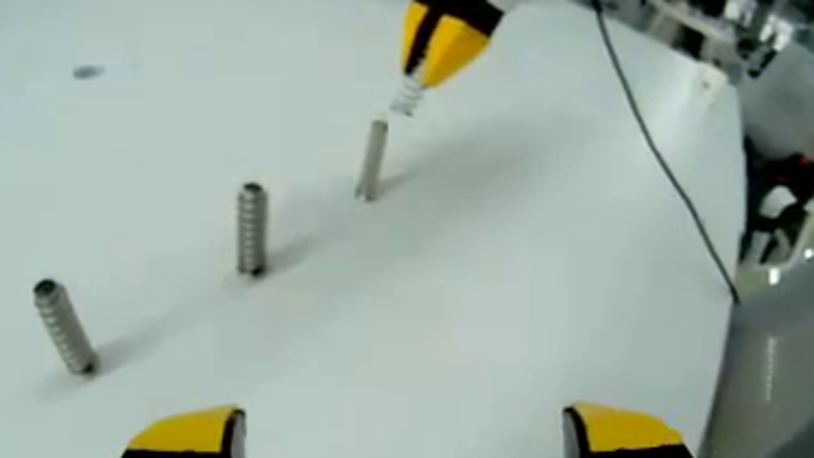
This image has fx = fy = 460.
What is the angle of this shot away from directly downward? roughly 51°
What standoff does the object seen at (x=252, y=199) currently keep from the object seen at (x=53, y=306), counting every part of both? roughly 9.4 cm
